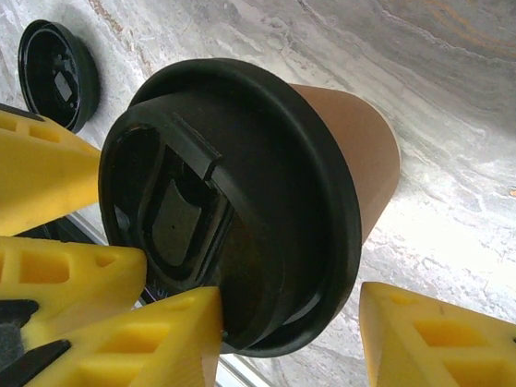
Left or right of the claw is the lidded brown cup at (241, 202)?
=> left
